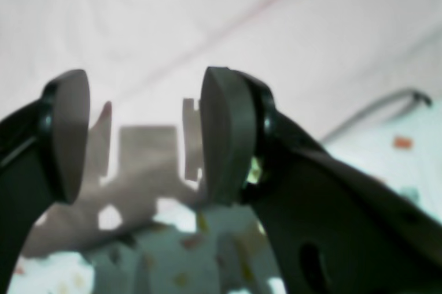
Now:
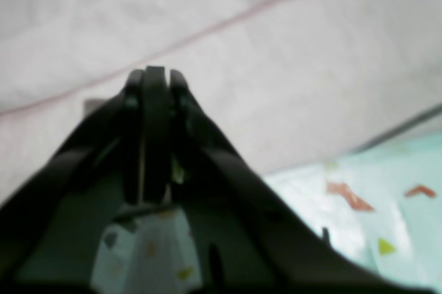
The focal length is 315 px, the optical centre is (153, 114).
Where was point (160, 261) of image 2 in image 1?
[159, 269]
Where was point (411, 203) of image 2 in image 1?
hidden
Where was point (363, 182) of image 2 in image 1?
hidden
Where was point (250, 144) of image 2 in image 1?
hidden
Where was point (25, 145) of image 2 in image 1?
hidden
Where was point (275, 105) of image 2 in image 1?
hidden
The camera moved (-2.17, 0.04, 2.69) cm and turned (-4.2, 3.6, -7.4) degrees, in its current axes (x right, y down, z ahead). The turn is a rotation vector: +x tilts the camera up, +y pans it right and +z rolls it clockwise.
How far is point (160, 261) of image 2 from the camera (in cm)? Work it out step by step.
In image 1: (159, 269)
Lens distortion: small
Corrected for the turn = (159, 269) rotated by (4.2, -3.6, 7.4) degrees = (121, 240)
Shift in x = 121 − 160 = -39 px
Pixels from centre = 121 − 153 = -32 px
Depth = (focal length × move right − pixels from centre × move ahead) / shift = (315 × (-2.17) − (-32) × 2.69) / (-39) = (-683.55 − (-86.08)) / (-39) = -597.47 / (-39) = 15.3 cm
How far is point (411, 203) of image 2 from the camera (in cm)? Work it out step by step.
In image 1: hidden, so can't triangulate
Estimated depth ≈ 13.4 cm
